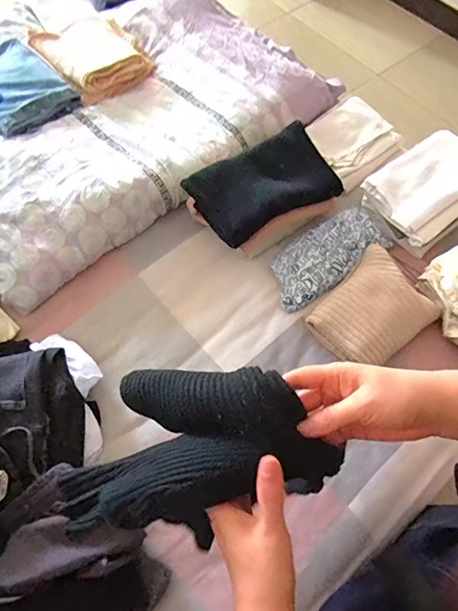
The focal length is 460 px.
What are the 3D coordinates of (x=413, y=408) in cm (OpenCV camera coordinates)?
(14.7, 8.2, 37.0)

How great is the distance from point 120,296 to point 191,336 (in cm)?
17.5

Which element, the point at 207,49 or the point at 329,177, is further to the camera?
the point at 207,49

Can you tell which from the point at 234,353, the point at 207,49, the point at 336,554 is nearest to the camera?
the point at 336,554

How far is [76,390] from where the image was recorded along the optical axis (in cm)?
82.4

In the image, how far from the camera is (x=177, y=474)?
1.245 ft

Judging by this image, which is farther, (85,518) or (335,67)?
(335,67)

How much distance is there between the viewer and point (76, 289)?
3.164ft

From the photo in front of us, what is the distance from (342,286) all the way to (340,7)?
172.4 centimetres

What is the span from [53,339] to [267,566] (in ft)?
2.234

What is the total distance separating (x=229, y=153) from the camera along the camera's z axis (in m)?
1.044

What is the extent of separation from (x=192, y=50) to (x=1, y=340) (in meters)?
0.828

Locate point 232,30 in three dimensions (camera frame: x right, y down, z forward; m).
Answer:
(0.008, -0.716, 1.208)

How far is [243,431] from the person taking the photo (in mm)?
384

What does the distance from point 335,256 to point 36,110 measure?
0.733 m

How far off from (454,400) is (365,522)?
0.523 m

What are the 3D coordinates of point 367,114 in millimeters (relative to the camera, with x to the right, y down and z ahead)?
(331, -456, 1110)

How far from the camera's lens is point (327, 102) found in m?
1.169

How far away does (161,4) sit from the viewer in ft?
4.019

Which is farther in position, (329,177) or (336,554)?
(329,177)

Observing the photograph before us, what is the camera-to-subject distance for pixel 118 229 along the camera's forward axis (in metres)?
0.977

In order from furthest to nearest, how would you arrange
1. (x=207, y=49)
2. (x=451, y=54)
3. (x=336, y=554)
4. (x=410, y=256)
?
(x=451, y=54)
(x=207, y=49)
(x=410, y=256)
(x=336, y=554)

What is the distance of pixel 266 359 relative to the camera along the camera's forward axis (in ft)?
3.024
